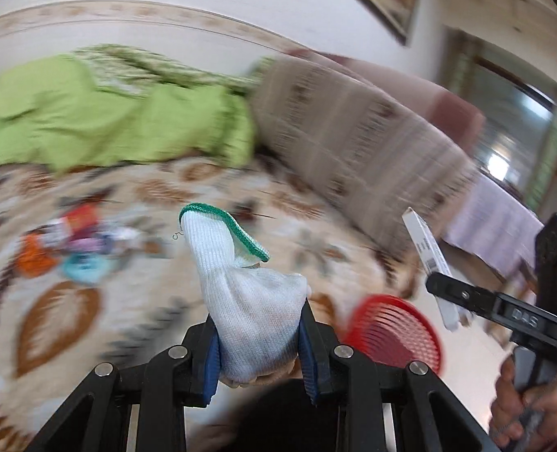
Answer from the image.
depth to pixel 229,380 (metres): 0.095
additional distance pixel 237,166 beyond pixel 171,327 (metres): 0.497
more distant of pixel 155,204 / pixel 261,346: pixel 155,204
pixel 57,193 camera distance (metres): 0.394
distance from camera to pixel 174,282 (metres): 0.340
line length pixel 261,346 to pixel 229,380 (metres): 0.025
3D dist pixel 237,166 to pixel 171,327 (metres): 0.588
